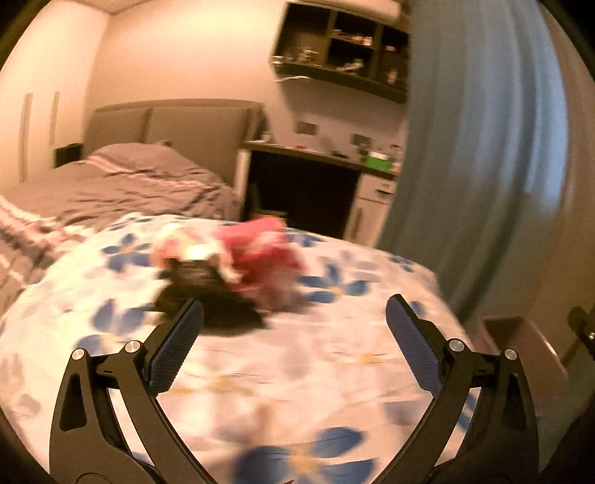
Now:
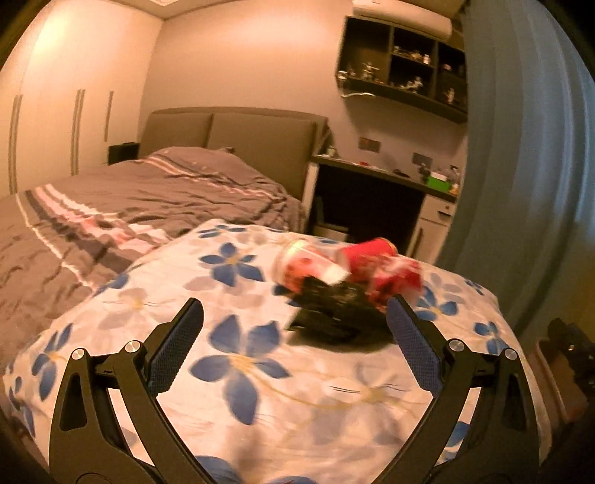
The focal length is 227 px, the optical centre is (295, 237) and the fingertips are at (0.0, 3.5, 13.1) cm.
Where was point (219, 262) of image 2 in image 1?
[115, 252]
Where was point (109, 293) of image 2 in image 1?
[30, 288]
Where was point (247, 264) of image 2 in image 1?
[138, 252]
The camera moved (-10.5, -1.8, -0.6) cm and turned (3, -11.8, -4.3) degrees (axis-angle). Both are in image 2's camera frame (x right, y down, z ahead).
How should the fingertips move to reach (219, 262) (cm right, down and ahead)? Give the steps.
In image 1: (115, 252)
Lens distortion: too large to triangulate
Estimated depth ≈ 33.0 cm
Right of the camera ≈ -11.5 cm
Down from the camera ≈ 3.8 cm
From the fingertips = (right, down, depth) − fingertips = (-11.5, 3.8, 33.0) − (0.0, 3.5, 13.1) = (-11.5, 0.3, 19.9) cm
Is that point where the fingertips would close? no
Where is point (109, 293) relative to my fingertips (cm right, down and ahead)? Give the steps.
In image 1: (30, 288)
Lens distortion: noticeable, but triangulation still works here
Without the rotation = (30, 288) rotated by (-3, 11.8, 4.3) degrees = (116, 275)
Shift in y = 275 − 293 = -18 px
Pixels from centre = 275 − 237 = 38 px
Depth = (focal length × move down − pixels from centre × move ahead) ÷ shift = (227 × (-1.8) − 38 × (-0.6)) ÷ (-18) = (-408.6 − (-22.8)) ÷ (-18) = -385.8 ÷ (-18) = 21.4 cm
Right of the camera ≈ -24.0 cm
Down from the camera ≈ 7.2 cm
From the fingertips = (right, down, depth) − fingertips = (-24.0, 7.2, 21.4) − (0.0, 3.5, 13.1) = (-24.0, 3.7, 8.3) cm
Is that point where the fingertips would close? no
